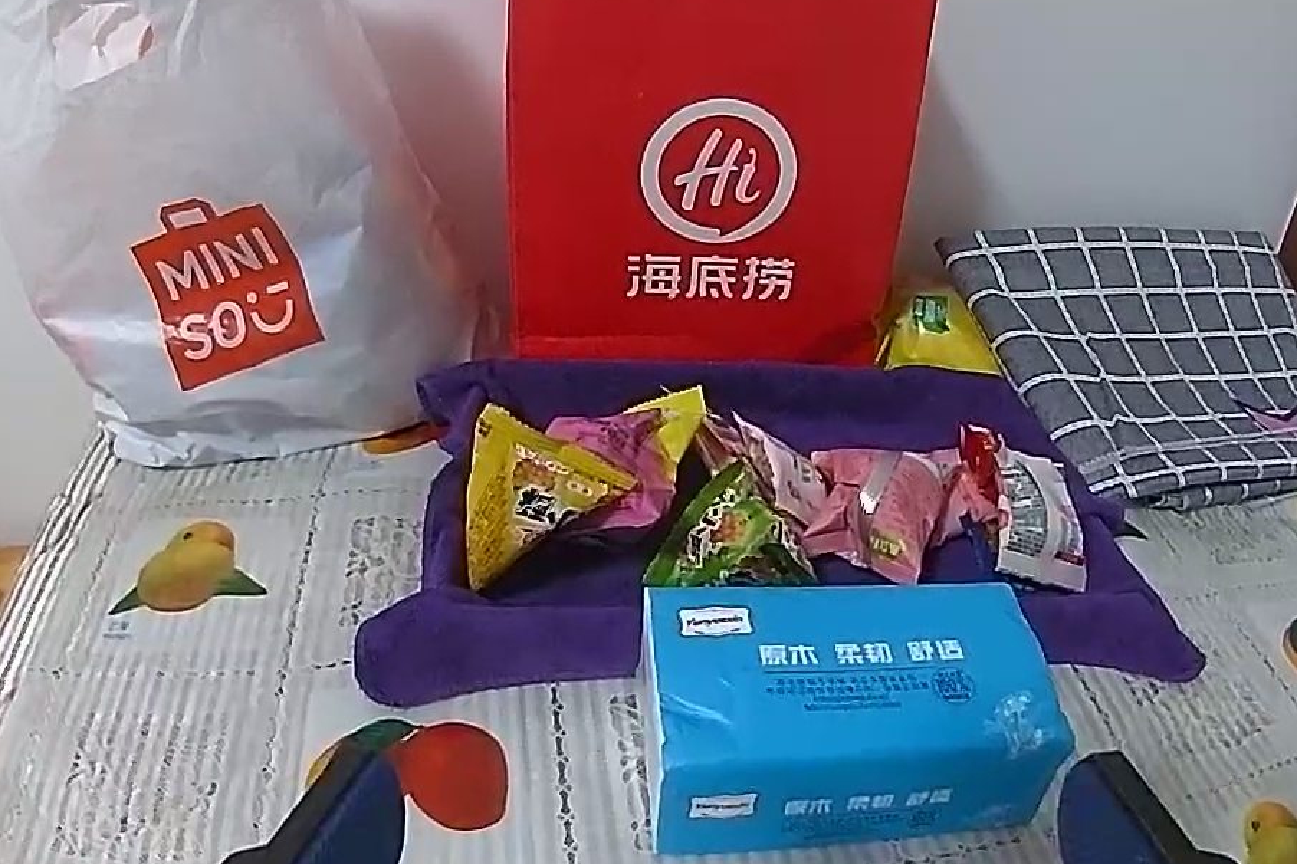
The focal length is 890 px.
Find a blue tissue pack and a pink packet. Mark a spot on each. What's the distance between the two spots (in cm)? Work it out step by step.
Blue tissue pack: at (798, 710), depth ≈ 30.0 cm
Pink packet: at (886, 502), depth ≈ 41.0 cm
Gap in the image plane ≈ 8.9 cm
Depth gap = 41.0 - 30.0 = 11.0 cm
Straight-line distance = √(gap in the image plane² + depth gap²) = √(8.9² + 11.0²) = 14.1 cm
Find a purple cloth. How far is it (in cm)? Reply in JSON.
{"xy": [567, 620], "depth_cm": 35.5}
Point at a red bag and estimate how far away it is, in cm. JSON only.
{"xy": [711, 120], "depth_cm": 43.2}
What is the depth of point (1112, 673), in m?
0.408
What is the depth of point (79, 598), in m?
0.365
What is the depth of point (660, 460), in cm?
42.5
